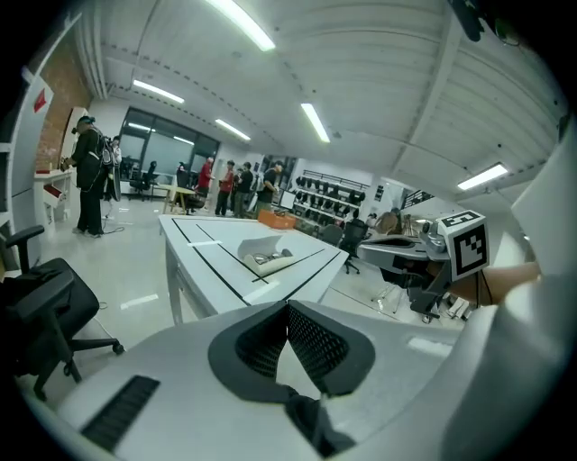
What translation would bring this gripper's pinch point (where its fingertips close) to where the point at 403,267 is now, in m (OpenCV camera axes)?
(0.152, -0.004, 0.042)

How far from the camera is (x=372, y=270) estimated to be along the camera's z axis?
3.327 metres

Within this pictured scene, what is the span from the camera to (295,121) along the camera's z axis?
2.669 metres

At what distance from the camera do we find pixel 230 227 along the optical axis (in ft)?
1.870

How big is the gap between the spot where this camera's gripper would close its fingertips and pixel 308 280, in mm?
259

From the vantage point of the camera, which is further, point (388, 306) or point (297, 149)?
point (297, 149)

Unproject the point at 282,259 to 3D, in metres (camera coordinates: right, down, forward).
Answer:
(-0.013, 0.076, 0.367)

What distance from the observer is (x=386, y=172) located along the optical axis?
3211mm

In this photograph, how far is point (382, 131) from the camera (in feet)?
6.270

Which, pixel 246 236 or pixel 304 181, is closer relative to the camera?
pixel 246 236

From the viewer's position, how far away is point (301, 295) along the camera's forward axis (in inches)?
10.91

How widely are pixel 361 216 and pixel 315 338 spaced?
4.090 m

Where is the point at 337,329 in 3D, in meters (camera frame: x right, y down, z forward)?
(0.026, 0.051, 0.060)

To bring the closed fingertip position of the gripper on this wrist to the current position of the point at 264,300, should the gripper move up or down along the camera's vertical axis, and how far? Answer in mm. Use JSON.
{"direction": "down", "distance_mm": 71}

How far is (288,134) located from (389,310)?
15.275ft

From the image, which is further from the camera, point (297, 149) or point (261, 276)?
point (297, 149)

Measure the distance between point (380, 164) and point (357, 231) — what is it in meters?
2.139

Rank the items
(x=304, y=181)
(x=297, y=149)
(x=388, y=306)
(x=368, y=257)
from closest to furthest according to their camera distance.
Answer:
(x=368, y=257) < (x=388, y=306) < (x=304, y=181) < (x=297, y=149)

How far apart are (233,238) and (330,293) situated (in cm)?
175.7

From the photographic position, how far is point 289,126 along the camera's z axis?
296.6 cm

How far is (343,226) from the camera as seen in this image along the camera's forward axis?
3.281m

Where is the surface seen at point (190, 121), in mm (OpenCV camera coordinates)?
(-3062, -3524, 3034)

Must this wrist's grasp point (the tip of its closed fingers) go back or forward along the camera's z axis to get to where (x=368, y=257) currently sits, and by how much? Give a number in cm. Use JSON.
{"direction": "forward", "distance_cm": 7.6}

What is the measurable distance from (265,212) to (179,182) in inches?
91.01

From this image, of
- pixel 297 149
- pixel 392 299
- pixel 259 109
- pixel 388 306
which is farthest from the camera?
pixel 297 149

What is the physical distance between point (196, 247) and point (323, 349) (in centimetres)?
36.5

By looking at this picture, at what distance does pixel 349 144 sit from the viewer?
2.892 m
